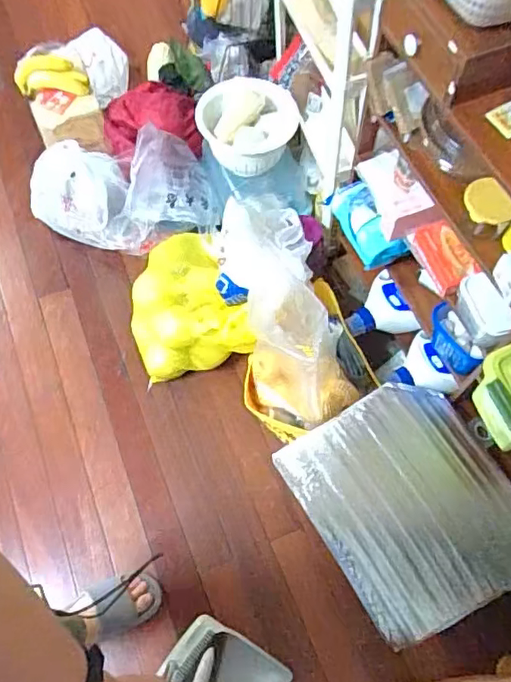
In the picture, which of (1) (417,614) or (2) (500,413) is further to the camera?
(1) (417,614)

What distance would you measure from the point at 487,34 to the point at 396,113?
0.24 m

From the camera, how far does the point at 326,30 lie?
4.340ft

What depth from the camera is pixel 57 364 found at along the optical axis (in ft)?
5.48

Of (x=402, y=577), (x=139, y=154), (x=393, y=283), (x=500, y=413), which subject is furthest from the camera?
(x=139, y=154)

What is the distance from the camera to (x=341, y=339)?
1.49 metres

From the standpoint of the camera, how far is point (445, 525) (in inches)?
47.56

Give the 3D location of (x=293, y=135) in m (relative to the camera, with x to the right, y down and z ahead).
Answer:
(0.113, -0.592, 1.639)

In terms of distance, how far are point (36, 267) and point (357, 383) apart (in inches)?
44.22

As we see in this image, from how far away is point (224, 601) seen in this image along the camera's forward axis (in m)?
1.40

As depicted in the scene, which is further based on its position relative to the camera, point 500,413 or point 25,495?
point 25,495

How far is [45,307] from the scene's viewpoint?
5.845 feet

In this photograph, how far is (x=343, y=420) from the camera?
48.06 inches

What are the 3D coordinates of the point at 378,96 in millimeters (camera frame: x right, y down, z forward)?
(265, -518, 1202)

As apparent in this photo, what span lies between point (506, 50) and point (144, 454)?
1.25 m

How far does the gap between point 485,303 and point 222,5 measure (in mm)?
1183

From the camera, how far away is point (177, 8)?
212.1cm

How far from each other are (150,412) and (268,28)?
1223 mm

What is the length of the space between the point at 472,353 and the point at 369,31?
2.274ft

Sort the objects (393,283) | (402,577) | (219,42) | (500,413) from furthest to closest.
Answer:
(219,42) → (393,283) → (402,577) → (500,413)

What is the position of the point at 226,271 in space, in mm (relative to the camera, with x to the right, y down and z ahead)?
(-75, -183, 1509)

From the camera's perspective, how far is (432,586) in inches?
44.81

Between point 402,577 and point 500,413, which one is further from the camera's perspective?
point 402,577
